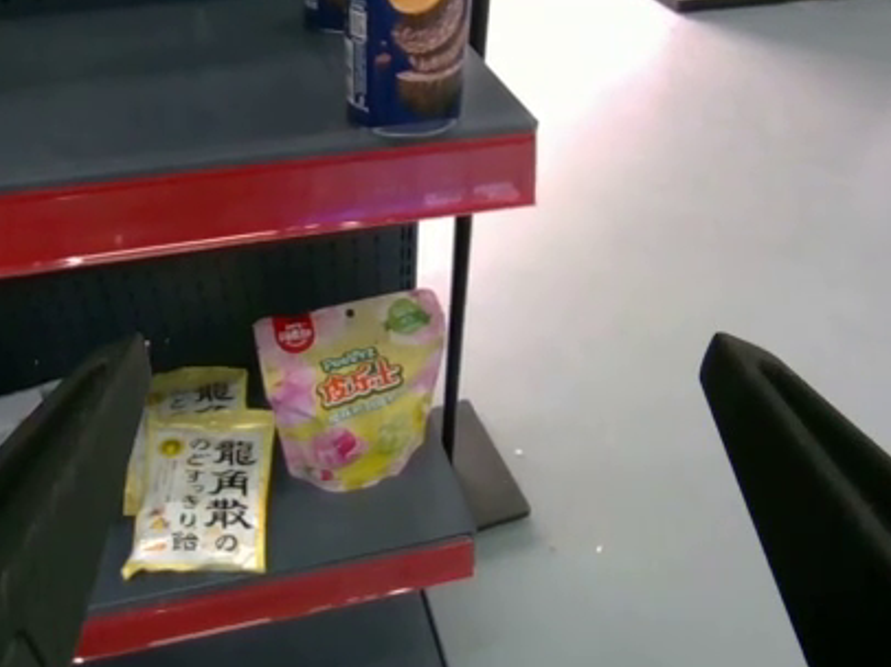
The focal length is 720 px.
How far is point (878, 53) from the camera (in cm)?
279.1
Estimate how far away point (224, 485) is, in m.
0.72
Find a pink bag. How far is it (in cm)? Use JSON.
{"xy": [350, 396], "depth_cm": 67.7}
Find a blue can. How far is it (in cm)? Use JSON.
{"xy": [402, 55], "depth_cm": 36.7}
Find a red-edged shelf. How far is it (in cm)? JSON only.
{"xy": [108, 220], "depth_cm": 37.3}
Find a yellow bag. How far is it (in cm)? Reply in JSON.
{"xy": [198, 485], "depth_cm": 71.9}
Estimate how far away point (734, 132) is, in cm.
236.4
